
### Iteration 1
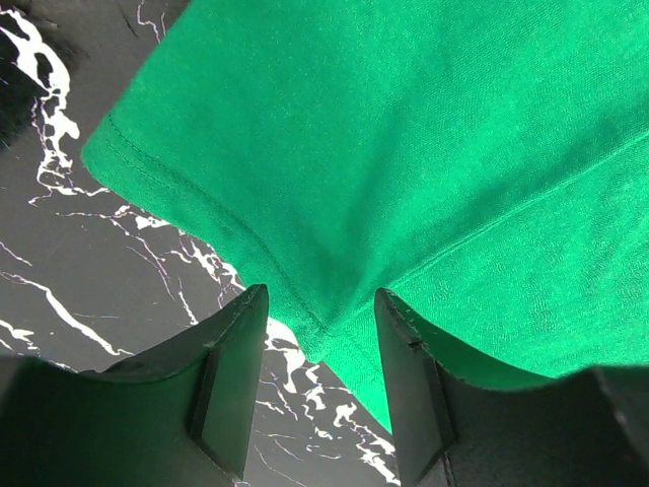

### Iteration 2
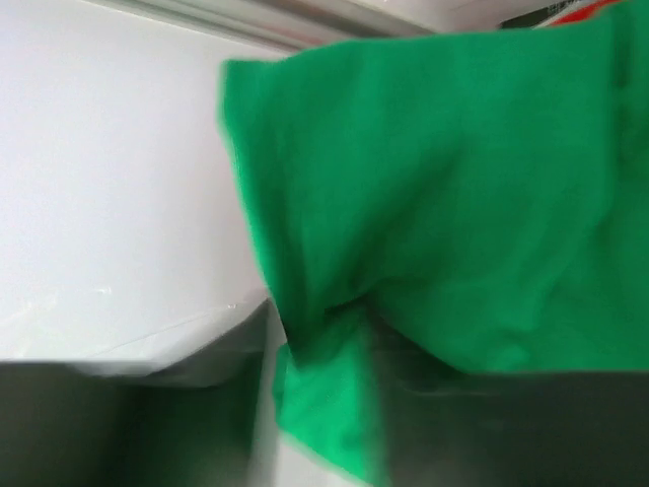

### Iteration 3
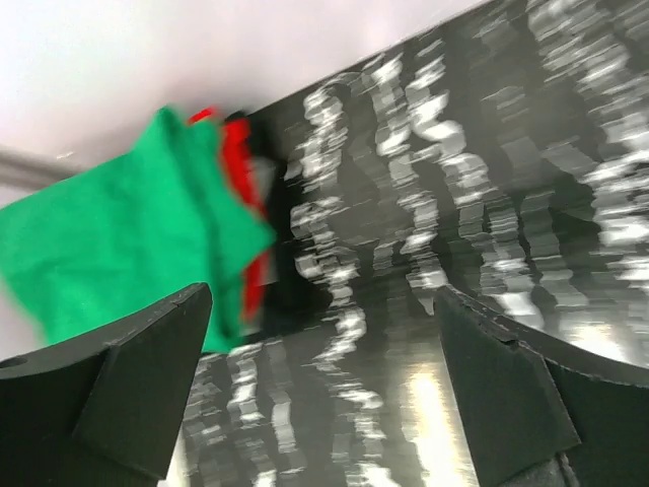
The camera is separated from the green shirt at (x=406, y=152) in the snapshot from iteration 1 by 14.1 cm.
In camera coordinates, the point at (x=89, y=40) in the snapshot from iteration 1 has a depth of 13.3 cm.
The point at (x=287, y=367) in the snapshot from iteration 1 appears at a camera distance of 20.8 cm.
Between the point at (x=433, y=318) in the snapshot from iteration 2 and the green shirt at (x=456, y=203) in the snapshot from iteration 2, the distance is 4.3 cm.
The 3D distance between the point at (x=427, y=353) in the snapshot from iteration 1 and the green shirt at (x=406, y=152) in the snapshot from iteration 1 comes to 8.0 cm.
